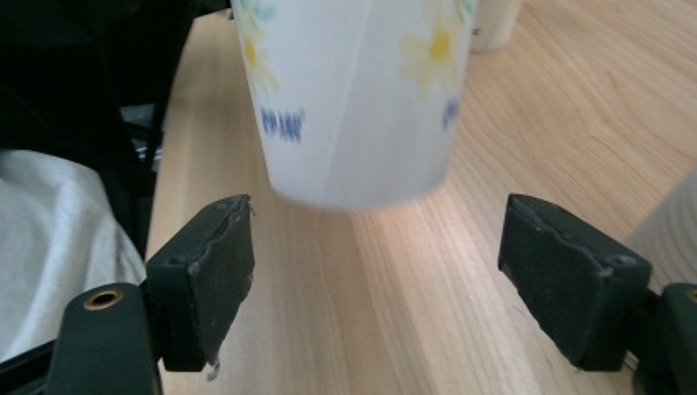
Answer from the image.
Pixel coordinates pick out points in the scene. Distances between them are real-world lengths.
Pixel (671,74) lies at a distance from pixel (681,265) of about 8.5 inches.
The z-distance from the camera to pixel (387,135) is 3.3 inches.
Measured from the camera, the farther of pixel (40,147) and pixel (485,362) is pixel (40,147).
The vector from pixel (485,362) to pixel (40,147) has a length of 13.1 inches.
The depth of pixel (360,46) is 2.9 inches.
